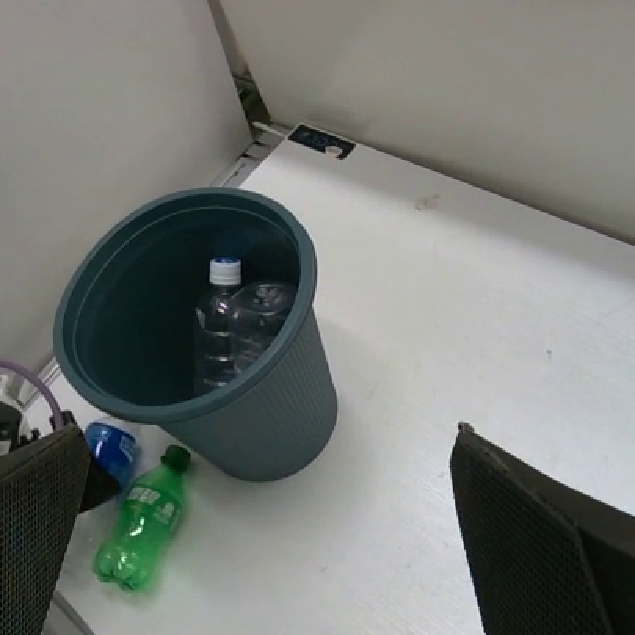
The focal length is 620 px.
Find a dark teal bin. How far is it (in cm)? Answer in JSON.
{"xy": [126, 311], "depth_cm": 59.6}
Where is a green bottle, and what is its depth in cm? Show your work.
Position in the image: (129, 554)
Edge pixels: (122, 505), (173, 529)
Apparent size = sqrt((173 - 122)^2 + (529 - 505)^2) = 56 px
Real size ≈ 5.9 cm
Distance = focal length * real size / apparent size = 620 * 5.9 / 56 = 65.3 cm
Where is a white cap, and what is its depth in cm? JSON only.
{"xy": [223, 268], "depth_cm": 59.5}
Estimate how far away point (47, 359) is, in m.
0.91
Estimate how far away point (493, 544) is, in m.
0.12
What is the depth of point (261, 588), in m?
0.62
